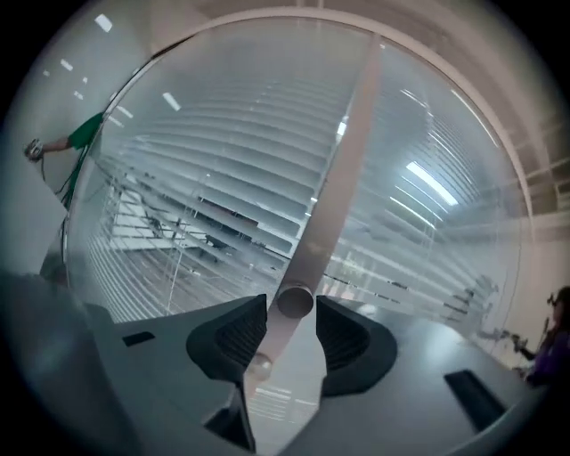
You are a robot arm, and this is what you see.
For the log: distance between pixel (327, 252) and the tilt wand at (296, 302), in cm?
5 centimetres
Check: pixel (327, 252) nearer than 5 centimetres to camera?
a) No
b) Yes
a)
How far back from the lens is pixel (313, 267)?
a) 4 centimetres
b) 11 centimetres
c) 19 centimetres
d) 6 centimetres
b)
